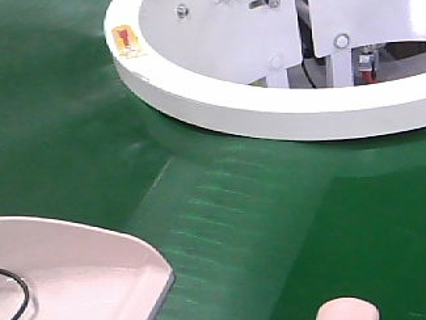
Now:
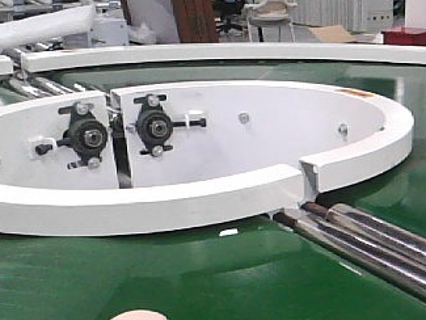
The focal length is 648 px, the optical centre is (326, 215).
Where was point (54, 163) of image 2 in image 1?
[237, 4]
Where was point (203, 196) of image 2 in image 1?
[398, 102]
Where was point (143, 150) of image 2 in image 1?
out of view
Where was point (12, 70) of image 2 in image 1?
out of view
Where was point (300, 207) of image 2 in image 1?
out of view
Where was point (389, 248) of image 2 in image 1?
out of view
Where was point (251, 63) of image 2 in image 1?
out of view
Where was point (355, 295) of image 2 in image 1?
out of view
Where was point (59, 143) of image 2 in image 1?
out of view
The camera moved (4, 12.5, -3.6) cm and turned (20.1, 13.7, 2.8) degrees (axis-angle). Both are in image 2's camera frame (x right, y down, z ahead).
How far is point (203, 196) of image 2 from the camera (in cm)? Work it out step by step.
In image 1: (398, 102)
Lens distortion: small
Without the rotation = (398, 102) rotated by (-20.1, -13.7, -2.8) degrees = (241, 333)
Parallax in y = 333 − 196 = 137 px
Pixels from centre = 333 − 215 = 118 px
Depth = (focal length × move down − pixels from centre × move ahead) ÷ parallax = (648 × 12.5 − 118 × (-3.6)) ÷ 137 = (8100 − (-424.8)) ÷ 137 = 8524.8 ÷ 137 = 62.2 cm
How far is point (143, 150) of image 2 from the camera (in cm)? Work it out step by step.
In image 1: out of view, so can't triangulate
Estimated depth ≈ 112.1 cm
